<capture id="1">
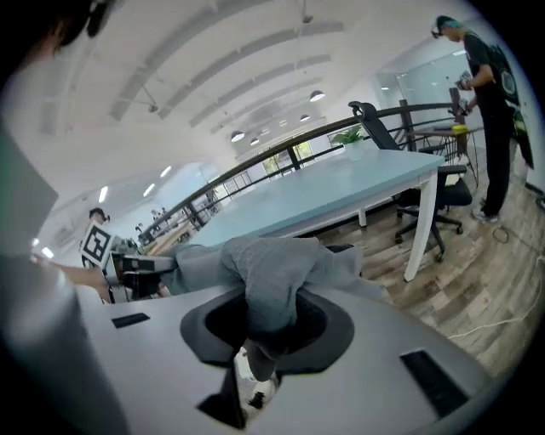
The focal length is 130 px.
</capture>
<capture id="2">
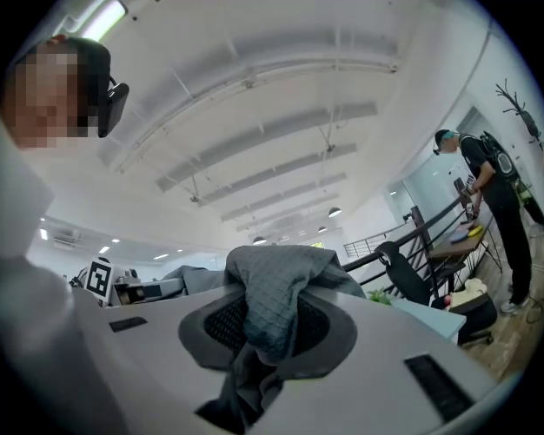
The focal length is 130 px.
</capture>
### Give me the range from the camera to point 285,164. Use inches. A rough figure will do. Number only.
145

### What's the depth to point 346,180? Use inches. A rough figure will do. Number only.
191

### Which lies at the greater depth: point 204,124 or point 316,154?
point 316,154

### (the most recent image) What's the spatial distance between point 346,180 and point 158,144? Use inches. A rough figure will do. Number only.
236

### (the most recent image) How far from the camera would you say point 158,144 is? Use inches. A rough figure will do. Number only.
69

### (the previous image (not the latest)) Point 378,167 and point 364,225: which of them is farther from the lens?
point 364,225

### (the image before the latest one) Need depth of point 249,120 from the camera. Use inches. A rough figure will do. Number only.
204

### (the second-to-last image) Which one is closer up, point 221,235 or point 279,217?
point 279,217

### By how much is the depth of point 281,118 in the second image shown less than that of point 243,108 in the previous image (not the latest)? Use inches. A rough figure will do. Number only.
82

